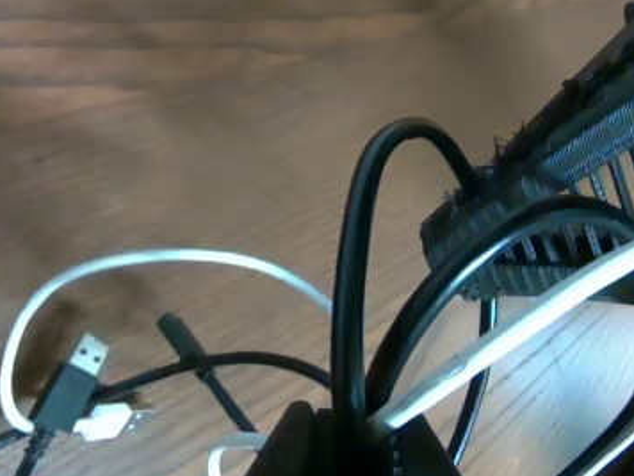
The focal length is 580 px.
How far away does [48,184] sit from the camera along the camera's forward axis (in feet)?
0.81

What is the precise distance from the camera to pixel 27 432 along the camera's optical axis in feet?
0.73

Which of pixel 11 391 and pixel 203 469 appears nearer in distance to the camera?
pixel 11 391

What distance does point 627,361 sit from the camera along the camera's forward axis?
1.677 feet

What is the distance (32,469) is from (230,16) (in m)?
0.23

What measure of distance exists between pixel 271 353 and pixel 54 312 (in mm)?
103

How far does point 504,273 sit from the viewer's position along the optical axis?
13.6cm

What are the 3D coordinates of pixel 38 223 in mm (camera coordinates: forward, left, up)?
(240, 112, 6)

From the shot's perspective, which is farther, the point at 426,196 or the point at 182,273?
the point at 426,196

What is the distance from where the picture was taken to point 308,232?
1.053 feet

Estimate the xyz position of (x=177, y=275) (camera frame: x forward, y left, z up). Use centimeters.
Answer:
(27.1, 6.4, -1.7)

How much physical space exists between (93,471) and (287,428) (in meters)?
0.19

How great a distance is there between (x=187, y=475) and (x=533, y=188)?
0.20 m

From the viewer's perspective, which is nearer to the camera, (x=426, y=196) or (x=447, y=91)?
(x=426, y=196)

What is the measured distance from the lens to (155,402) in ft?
0.84

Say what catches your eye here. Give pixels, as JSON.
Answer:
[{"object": "white cable", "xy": [139, 257]}, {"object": "black cable", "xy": [355, 268]}]

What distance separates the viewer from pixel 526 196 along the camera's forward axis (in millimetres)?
126

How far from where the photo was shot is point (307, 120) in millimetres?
335
